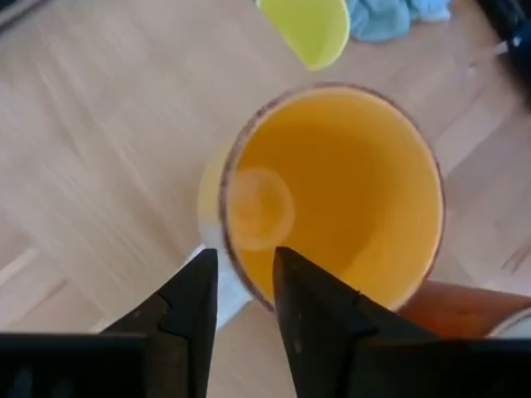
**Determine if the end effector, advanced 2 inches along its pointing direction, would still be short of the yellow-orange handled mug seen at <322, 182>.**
yes

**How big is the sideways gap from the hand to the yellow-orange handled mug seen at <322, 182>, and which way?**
41 millimeters right

